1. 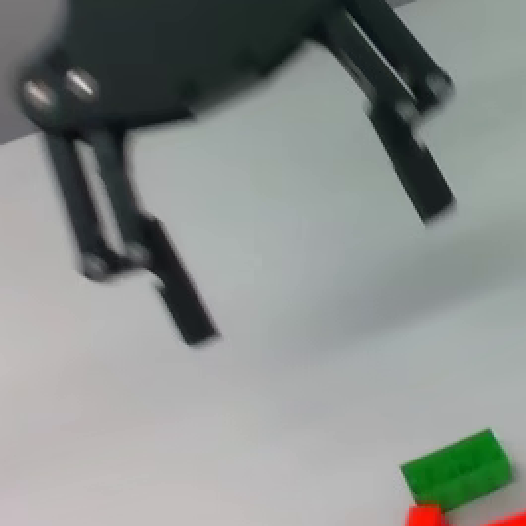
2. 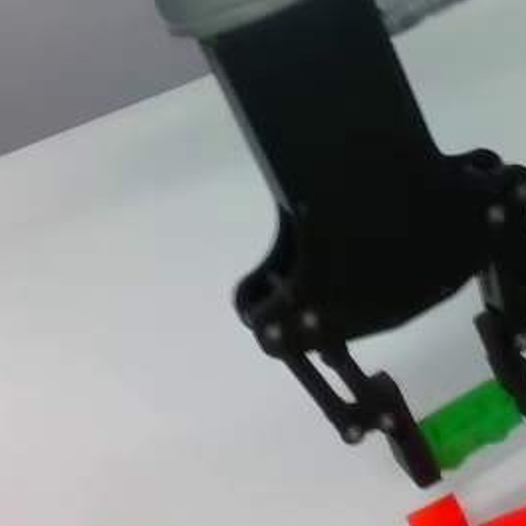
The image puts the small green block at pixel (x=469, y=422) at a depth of 35.6 centimetres.
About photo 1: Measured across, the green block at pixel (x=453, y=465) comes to 1.8 centimetres.
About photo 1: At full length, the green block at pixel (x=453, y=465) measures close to 3.1 centimetres.
